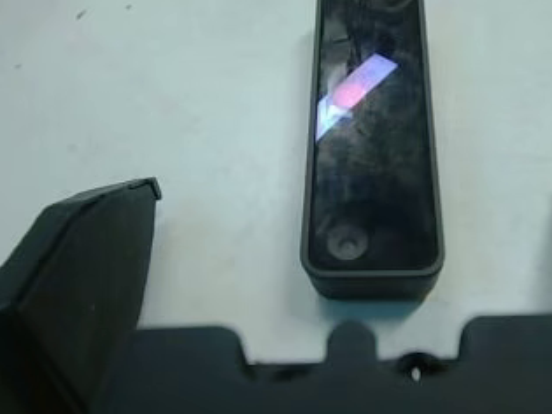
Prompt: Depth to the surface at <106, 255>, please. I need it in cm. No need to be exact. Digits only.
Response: 10

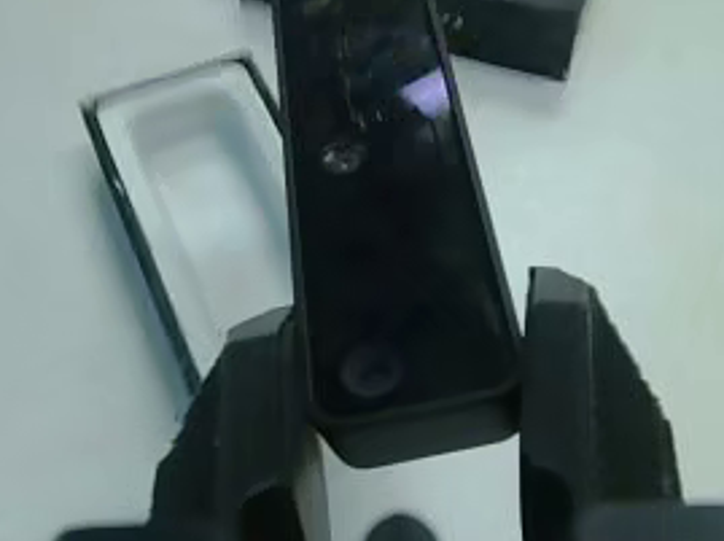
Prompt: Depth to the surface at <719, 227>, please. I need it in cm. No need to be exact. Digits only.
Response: 22

